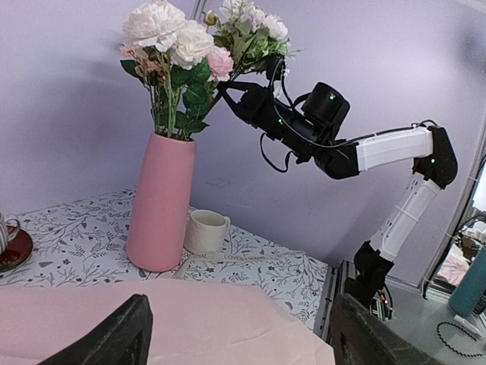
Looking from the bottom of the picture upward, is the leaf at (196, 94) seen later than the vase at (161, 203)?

yes

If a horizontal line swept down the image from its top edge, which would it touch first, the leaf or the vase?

the leaf

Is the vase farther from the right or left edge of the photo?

right

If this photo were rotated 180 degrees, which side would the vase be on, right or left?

right

